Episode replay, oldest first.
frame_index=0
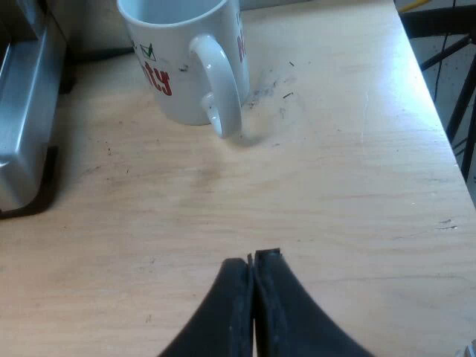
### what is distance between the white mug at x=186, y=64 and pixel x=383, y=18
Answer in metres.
0.209

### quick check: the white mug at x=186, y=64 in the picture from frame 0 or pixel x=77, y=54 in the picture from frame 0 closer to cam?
white mug at x=186, y=64 in the picture from frame 0

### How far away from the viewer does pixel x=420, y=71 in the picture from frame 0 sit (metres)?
0.377

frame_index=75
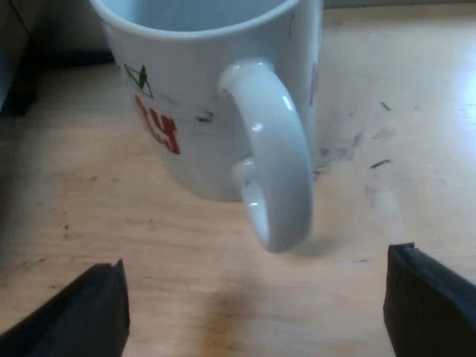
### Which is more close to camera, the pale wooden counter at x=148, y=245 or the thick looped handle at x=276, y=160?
thick looped handle

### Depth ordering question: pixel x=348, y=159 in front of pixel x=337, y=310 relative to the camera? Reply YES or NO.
NO

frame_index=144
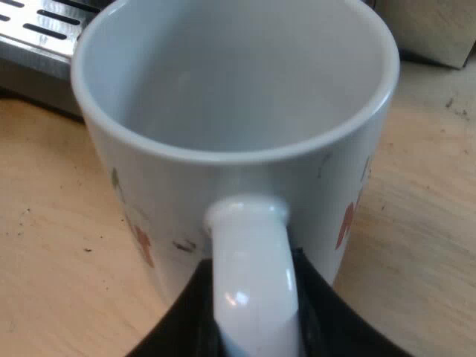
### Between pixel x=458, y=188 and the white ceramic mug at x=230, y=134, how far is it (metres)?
0.199

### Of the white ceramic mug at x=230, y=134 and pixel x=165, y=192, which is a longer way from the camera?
white ceramic mug at x=230, y=134

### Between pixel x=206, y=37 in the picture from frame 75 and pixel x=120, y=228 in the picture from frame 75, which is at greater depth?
pixel x=120, y=228 in the picture from frame 75

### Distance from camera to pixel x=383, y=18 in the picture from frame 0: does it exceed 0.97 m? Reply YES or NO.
NO

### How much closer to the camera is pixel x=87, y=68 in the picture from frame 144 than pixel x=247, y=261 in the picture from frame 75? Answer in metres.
0.074

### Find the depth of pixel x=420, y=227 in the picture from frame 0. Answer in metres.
0.299

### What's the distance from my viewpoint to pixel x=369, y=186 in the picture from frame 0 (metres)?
0.320

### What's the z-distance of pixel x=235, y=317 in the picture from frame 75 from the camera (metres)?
0.185

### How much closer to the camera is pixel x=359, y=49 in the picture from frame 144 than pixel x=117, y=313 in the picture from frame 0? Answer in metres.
0.148

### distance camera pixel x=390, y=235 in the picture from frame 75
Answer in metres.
0.200

